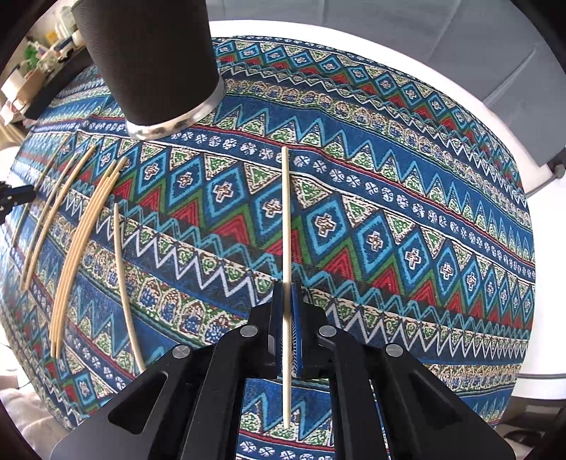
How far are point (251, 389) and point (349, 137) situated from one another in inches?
8.17

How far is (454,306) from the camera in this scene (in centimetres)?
13.0

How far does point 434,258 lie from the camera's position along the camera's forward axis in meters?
0.14

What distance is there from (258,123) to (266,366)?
0.579ft

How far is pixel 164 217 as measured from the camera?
0.466ft

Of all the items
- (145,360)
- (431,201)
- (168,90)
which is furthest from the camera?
(431,201)

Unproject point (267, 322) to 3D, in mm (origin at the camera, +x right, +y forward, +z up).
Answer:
(-6, 86, -36)

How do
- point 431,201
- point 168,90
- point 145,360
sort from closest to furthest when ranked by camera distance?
1. point 145,360
2. point 168,90
3. point 431,201

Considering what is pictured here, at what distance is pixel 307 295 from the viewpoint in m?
0.13

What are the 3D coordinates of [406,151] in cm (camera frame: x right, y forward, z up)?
(11.8, 17.1, 8.0)

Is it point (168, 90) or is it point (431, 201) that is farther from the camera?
point (431, 201)

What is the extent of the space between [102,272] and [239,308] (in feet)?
0.39

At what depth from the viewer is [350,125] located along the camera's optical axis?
17.5 cm

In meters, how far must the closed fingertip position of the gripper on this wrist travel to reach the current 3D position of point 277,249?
0.03

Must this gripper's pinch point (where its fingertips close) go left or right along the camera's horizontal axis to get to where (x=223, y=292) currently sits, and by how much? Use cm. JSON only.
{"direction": "left", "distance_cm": 3.8}

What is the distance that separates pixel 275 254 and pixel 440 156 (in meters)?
0.20

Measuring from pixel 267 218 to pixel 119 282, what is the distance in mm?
121

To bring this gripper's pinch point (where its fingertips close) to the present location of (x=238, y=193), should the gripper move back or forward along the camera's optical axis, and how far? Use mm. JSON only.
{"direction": "forward", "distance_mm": 20}

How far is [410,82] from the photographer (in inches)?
7.75

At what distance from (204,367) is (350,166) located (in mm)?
163

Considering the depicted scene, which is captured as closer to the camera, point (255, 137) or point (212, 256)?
point (212, 256)

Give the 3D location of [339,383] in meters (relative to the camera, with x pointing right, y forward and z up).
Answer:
(0.017, 0.054, -0.045)

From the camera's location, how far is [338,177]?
15.7 centimetres

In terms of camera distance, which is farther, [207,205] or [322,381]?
[207,205]

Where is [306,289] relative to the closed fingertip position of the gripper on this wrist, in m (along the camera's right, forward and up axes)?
(0.014, 0.003, 0.003)

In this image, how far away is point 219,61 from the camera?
8.14 inches

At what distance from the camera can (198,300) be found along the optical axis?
0.13 metres
